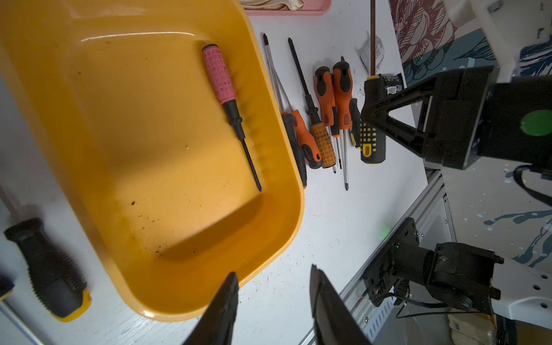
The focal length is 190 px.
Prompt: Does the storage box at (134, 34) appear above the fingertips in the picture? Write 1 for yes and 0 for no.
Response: 1.

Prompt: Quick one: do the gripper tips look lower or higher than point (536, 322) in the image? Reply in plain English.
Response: The gripper tips are higher in the image.

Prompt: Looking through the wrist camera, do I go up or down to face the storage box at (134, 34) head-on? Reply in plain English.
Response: In the wrist camera frame, the gripper points at the storage box at (134, 34) by going up.

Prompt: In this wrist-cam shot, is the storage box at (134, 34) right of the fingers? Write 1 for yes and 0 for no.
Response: 0

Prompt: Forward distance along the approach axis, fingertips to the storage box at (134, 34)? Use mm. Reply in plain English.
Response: Measured along the approach axis, the fingertips are short of the storage box at (134, 34) by 151 millimetres.

